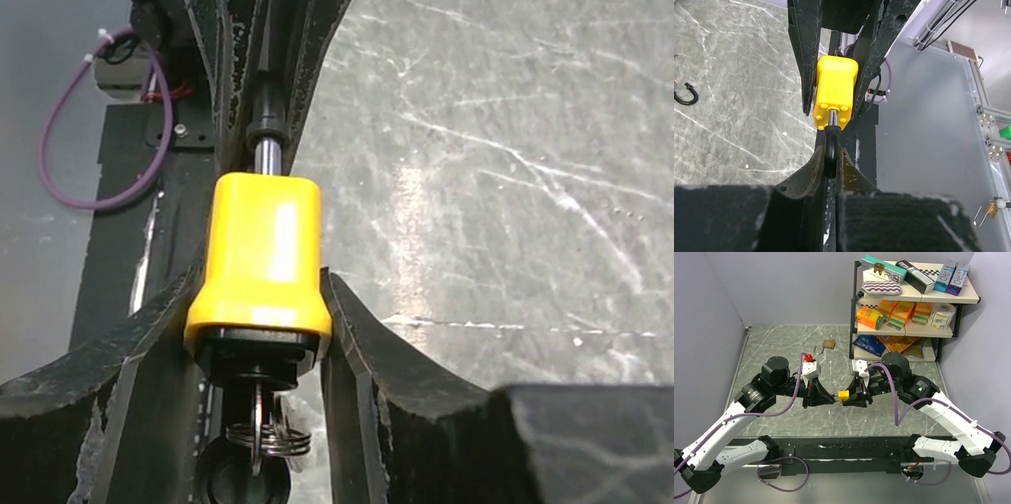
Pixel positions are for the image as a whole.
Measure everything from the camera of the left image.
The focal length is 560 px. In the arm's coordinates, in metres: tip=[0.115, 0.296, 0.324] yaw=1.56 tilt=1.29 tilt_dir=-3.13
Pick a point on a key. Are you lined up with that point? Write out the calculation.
Key: pixel (268, 425)
Where the gripper would land, going straight down: (259, 285)
Offset right in the image ≈ 0.005 m
Offset up in the image ≈ -0.037 m
Image right, in the arm's axes = (cos(yaw), sin(yaw)) = (cos(1.56), sin(1.56)) = (0.011, 1.000)
Image up, in the arm's axes = (-sin(yaw), cos(yaw)) = (-1.000, 0.011)
Move = offset right * image right + offset up * image up = 0.005 * (0.011, 1.000) + (-0.037) * (-1.000, 0.011) = (0.037, 0.005) m
Target = tip + move = (0.115, 0.296) + (0.037, 0.005) = (0.152, 0.301) m
Length of the move = sqrt(0.037^2 + 0.005^2) = 0.037 m
Lined up (within 0.02 m)? 0.037 >= 0.02, so no
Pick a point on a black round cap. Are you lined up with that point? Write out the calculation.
Black round cap: pixel (241, 503)
Where the gripper would land, going straight down: (259, 285)
Offset right in the image ≈ -0.001 m
Offset up in the image ≈ -0.052 m
Image right, in the arm's axes = (cos(yaw), sin(yaw)) = (cos(1.56), sin(1.56)) = (0.011, 1.000)
Image up, in the arm's axes = (-sin(yaw), cos(yaw)) = (-1.000, 0.011)
Move = offset right * image right + offset up * image up = -0.001 * (0.011, 1.000) + (-0.052) * (-1.000, 0.011) = (0.052, -0.002) m
Target = tip + move = (0.115, 0.296) + (0.052, -0.002) = (0.167, 0.294) m
Length of the move = sqrt(0.052^2 + (-0.002)^2) = 0.052 m
Lined up (within 0.02 m)? 0.052 >= 0.02, so no
